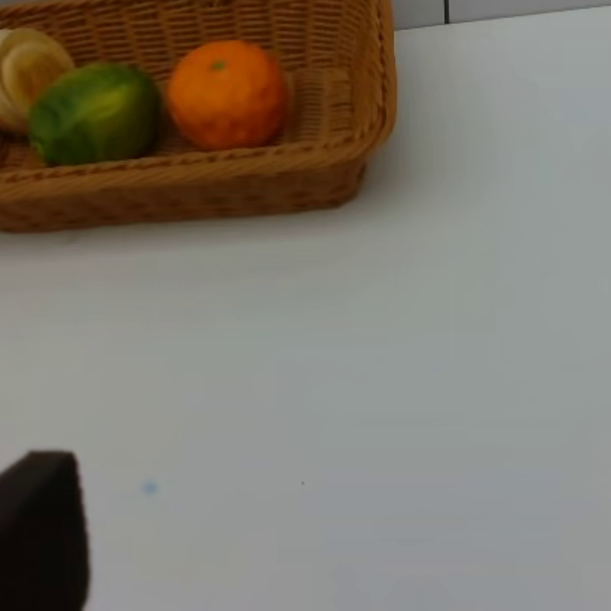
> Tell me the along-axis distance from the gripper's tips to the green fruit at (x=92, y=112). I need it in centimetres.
41.5 cm
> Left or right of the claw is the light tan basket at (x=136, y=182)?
Left
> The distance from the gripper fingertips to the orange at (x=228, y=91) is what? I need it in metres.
0.445 m
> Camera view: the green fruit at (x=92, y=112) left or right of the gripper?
Left
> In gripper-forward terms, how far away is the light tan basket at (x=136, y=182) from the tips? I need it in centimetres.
35.9 cm
